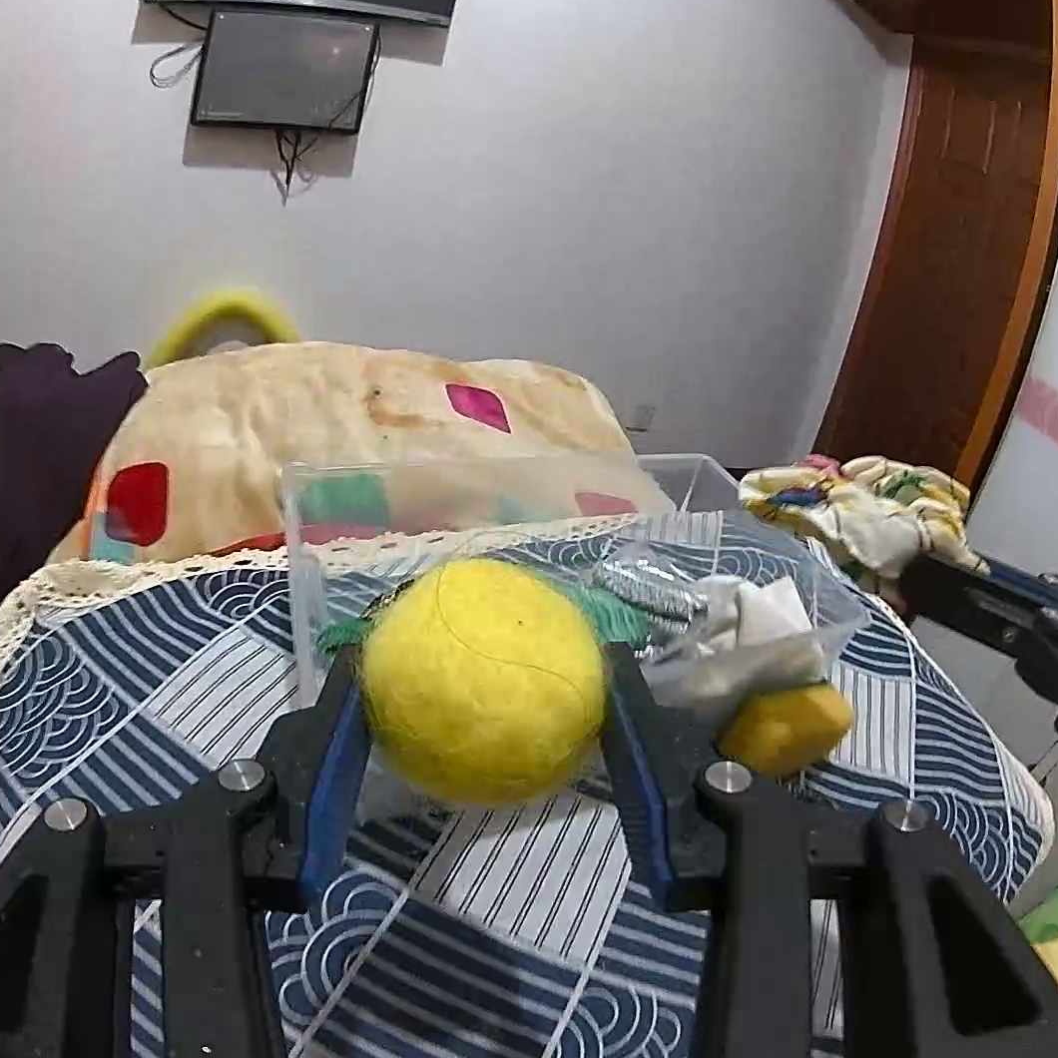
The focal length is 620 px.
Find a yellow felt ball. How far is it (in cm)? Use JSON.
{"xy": [484, 669], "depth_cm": 9.7}
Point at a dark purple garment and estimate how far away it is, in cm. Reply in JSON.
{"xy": [29, 439], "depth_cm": 54.2}
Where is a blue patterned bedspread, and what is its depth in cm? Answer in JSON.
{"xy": [484, 988], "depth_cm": 16.6}
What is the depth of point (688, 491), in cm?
38.4
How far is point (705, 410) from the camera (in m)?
2.10
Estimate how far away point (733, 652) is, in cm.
21.8
